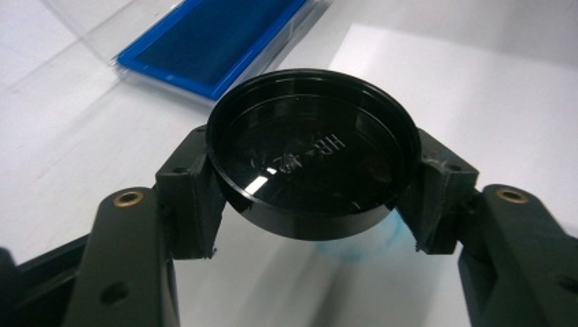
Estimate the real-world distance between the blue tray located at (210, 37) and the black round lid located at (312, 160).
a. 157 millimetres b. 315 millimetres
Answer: a
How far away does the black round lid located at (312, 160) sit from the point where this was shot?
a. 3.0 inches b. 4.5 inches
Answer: a
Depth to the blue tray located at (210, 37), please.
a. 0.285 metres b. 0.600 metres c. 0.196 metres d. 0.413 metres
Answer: c
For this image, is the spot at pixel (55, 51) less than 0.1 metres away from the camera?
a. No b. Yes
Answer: a
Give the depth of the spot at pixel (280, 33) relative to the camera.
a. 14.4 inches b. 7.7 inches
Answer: b
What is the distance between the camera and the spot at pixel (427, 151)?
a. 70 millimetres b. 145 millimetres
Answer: a
